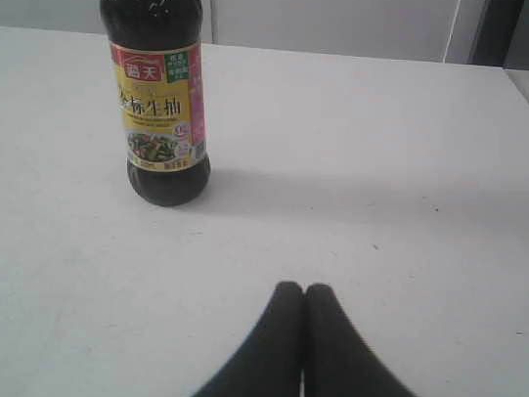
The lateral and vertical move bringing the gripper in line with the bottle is 98 mm left and 17 mm up.
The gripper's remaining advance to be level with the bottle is 234 mm.
